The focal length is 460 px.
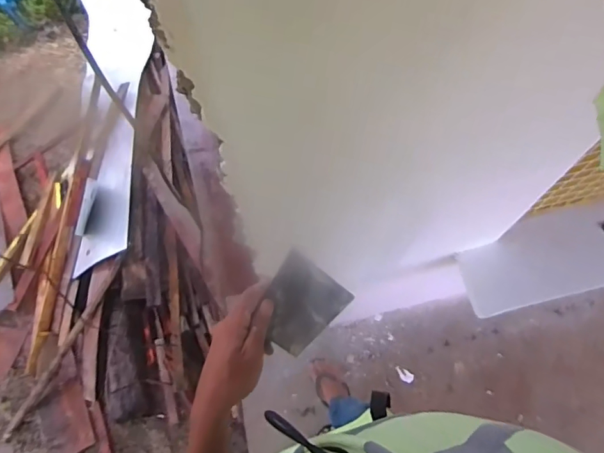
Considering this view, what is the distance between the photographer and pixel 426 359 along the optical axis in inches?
77.92

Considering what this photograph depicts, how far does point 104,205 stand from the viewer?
2.456 meters

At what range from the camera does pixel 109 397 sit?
224.3cm

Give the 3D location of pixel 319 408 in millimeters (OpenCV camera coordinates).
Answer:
(56, 564, 1413)

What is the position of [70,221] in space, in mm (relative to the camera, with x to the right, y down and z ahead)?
(-1323, -28, 2658)

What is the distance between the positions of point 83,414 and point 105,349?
343 millimetres

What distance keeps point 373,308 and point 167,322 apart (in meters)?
1.077

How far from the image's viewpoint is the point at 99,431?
2301 mm

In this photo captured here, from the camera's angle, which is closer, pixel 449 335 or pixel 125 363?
pixel 449 335

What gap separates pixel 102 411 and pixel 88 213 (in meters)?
1.013

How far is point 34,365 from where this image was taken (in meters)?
2.438

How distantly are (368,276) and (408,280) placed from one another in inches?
7.30

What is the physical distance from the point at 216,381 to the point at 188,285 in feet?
6.544

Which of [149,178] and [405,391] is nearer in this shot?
[405,391]

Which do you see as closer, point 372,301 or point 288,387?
point 288,387

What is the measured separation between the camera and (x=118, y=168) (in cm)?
250.1

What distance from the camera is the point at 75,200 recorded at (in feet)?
8.628

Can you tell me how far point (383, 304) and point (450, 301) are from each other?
304 millimetres

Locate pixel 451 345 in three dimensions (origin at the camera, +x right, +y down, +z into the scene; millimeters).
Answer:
(654, 521, 1969)

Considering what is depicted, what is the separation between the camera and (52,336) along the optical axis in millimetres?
2427

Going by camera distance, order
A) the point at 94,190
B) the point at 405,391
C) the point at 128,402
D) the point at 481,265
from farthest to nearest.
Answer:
the point at 94,190
the point at 128,402
the point at 405,391
the point at 481,265

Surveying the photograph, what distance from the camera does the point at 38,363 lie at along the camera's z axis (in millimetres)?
2439

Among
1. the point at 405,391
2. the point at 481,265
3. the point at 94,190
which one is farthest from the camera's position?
the point at 94,190
